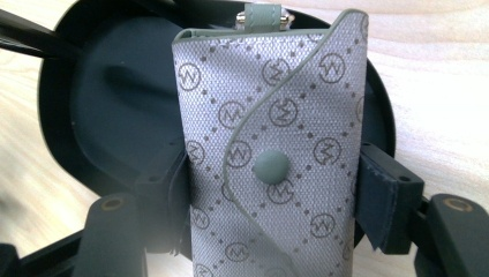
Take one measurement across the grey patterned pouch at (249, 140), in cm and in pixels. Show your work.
Actual span: about 5.4 cm
Edge pixels: (185, 140), (359, 140)
Span in pixels = 359 - 185 = 174 px
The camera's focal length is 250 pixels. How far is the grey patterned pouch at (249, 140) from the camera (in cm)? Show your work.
Depth = focal length * actual span / span in pixels = 250 * 5.4 / 174 = 7.8 cm
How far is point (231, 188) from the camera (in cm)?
7.8
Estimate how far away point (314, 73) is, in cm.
6.9
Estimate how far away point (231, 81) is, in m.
0.072
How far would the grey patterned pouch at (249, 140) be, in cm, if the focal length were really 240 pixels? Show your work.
Depth = focal length * actual span / span in pixels = 240 * 5.4 / 174 = 7.4 cm
